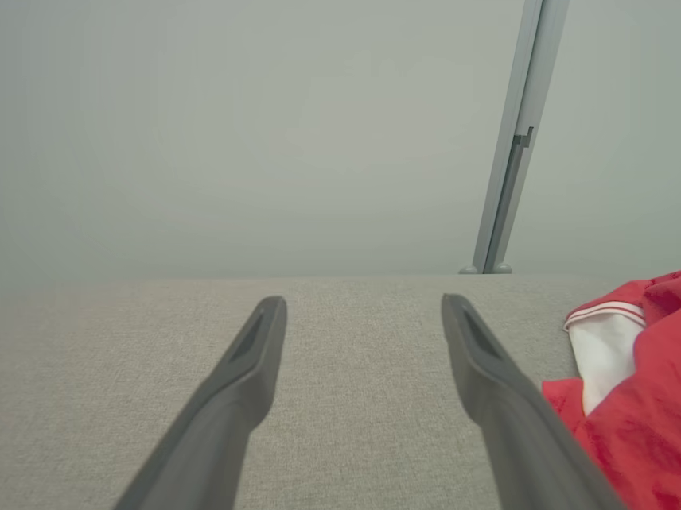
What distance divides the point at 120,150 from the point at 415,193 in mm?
457

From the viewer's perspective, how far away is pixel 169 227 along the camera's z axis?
644mm

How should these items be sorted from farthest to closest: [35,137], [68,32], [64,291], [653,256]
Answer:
1. [653,256]
2. [35,137]
3. [68,32]
4. [64,291]

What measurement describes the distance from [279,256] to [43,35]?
0.437m

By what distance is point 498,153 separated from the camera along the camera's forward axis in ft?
2.154

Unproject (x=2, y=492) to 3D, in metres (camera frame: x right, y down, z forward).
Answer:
(-0.169, 0.119, 0.198)

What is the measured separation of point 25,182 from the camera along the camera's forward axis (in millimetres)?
586

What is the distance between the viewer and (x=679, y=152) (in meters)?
0.677

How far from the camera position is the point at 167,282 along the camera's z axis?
1.355 feet

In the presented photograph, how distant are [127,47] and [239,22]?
15.1 centimetres

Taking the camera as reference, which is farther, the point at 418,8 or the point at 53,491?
the point at 418,8

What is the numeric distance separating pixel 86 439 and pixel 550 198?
746 mm

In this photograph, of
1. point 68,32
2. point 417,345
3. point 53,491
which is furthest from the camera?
point 68,32

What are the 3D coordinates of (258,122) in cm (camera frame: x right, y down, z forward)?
(-12.1, -19.6, 59.1)

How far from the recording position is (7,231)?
2.016ft

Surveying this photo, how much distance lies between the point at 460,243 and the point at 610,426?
542mm

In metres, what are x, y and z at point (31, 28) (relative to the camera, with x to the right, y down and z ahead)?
(-0.392, -0.288, 0.502)

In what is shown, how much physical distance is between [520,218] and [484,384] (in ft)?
2.364

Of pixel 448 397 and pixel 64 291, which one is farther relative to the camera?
pixel 64 291

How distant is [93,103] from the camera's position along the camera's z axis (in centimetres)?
55.3

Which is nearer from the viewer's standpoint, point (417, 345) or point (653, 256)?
point (417, 345)

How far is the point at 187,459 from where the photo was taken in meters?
0.063

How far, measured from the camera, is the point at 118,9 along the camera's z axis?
0.506 metres
